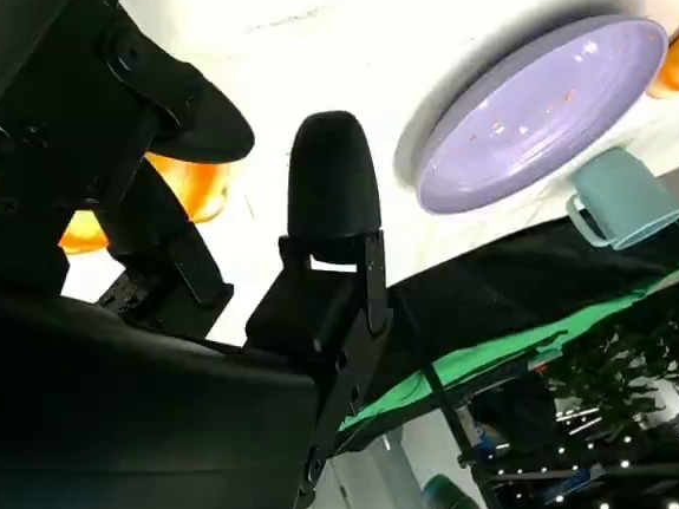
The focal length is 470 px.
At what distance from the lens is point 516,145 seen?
15.80 inches

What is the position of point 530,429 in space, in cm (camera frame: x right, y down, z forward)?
(139.2, 127.7, 336.1)

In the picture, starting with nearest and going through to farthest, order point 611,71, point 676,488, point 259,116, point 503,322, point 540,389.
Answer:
point 259,116
point 611,71
point 503,322
point 540,389
point 676,488

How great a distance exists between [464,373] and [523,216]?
601 millimetres

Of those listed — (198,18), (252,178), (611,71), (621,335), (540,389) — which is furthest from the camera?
(621,335)

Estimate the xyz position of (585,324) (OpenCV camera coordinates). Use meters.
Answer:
(0.627, 0.179, 1.189)

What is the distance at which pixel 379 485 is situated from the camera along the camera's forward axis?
5.779 ft

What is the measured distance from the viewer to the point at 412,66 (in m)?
0.266

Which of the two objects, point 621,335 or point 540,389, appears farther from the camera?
point 621,335

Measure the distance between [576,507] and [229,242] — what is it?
6.287 metres

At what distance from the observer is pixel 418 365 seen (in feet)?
3.021

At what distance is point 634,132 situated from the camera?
1.664 feet

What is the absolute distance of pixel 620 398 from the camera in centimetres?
386.4

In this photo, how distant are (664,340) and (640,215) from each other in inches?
163.49

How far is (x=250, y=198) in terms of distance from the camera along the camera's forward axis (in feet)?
1.027

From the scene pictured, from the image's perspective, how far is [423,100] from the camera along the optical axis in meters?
0.298

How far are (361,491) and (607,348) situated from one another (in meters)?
3.155

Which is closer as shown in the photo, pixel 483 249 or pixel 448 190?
pixel 448 190

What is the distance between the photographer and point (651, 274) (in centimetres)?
103.2

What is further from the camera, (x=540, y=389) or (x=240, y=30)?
(x=540, y=389)

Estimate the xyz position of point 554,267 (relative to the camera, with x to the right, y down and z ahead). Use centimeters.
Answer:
(47.4, 2.9, 103.1)

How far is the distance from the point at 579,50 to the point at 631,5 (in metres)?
0.038

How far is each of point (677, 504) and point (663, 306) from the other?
242.6 centimetres
